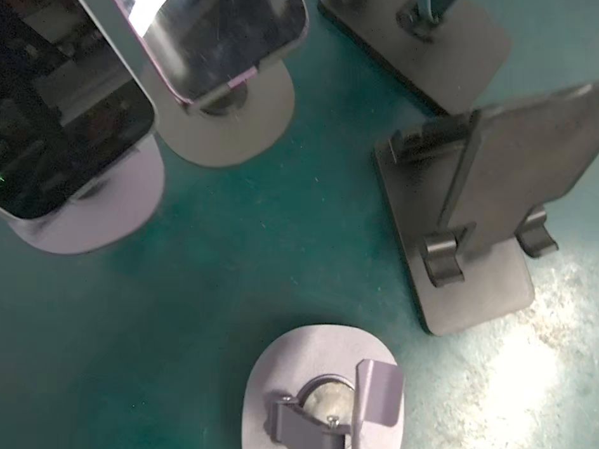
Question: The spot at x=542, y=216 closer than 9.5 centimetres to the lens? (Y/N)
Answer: N

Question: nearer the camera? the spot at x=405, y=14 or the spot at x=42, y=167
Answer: the spot at x=42, y=167

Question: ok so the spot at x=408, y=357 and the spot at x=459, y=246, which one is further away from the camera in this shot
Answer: the spot at x=408, y=357

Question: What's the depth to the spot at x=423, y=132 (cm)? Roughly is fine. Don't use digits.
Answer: twenty-three centimetres

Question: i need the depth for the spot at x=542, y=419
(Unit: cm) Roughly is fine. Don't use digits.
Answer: twenty-three centimetres

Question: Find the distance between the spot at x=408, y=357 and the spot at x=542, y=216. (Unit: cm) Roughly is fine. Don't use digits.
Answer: ten centimetres

